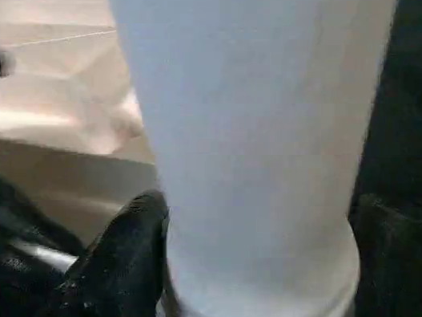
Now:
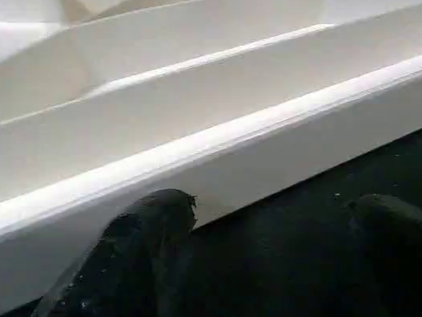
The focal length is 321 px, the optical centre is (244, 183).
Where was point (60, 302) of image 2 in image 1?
on the gripper
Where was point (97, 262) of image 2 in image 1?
on the gripper
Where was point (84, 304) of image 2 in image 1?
on the gripper
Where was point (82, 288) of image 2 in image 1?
on the gripper
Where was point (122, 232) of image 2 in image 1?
on the gripper
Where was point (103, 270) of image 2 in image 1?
on the gripper
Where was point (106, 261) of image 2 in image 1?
on the gripper
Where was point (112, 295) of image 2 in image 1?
on the gripper
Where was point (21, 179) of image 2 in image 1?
out of view
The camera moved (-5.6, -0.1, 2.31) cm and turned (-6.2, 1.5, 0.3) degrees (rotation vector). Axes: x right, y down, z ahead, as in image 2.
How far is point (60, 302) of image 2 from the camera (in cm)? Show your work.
In image 1: it moves with the camera, so can't triangulate
Depth by eye ≈ 5.9 cm
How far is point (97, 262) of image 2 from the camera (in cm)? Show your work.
In image 1: it moves with the camera, so can't triangulate
Depth by eye ≈ 6.8 cm
